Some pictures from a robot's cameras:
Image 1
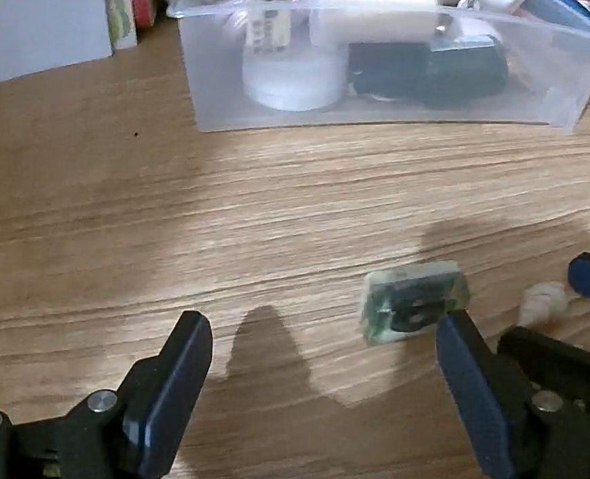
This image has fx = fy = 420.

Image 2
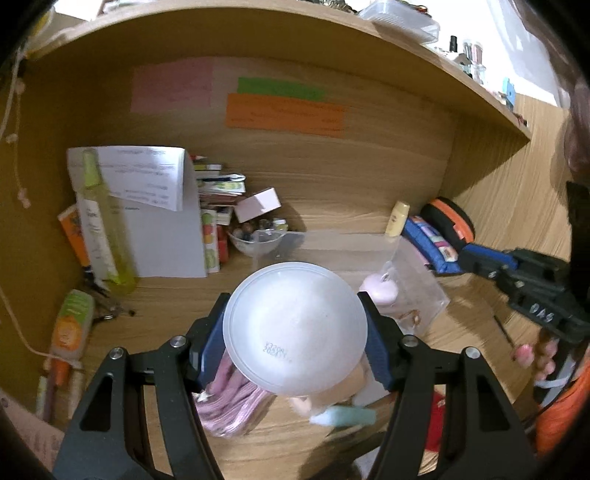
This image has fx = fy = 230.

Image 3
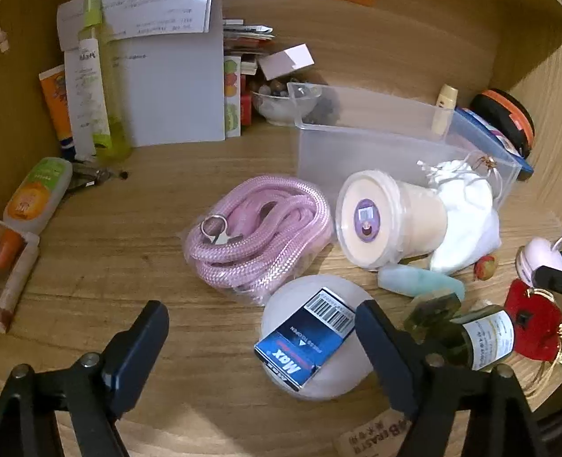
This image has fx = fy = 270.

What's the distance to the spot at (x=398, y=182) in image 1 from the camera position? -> 200 millimeters
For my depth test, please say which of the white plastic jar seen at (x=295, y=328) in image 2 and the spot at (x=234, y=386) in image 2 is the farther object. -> The spot at (x=234, y=386) in image 2
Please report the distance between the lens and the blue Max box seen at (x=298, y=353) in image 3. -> 108 millimeters
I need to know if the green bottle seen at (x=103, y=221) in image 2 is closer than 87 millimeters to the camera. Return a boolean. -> False
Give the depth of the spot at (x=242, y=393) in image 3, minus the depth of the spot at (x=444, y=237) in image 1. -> -55 millimeters
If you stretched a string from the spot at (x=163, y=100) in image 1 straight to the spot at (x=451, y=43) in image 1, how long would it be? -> 174 millimeters
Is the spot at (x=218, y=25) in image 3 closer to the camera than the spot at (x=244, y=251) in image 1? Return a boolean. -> False
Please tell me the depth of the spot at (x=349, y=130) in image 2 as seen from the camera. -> 385 millimeters
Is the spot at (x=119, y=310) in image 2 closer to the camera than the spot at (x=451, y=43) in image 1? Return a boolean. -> False
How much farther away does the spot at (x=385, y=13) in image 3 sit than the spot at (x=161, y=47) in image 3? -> 89 millimeters
